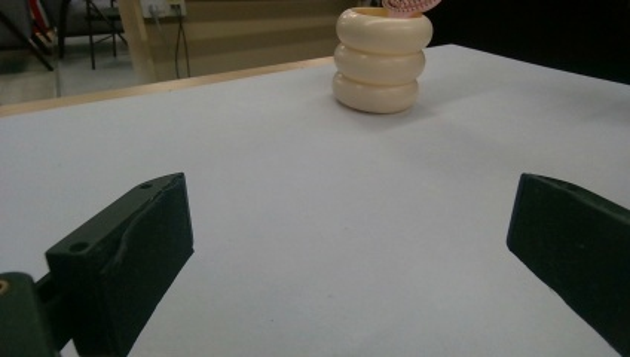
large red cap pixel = Not in frame.
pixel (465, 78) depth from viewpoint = 19.5 in.
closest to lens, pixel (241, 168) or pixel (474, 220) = Pixel (474, 220).
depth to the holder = 13.0 in.
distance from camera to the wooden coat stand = Not in view.
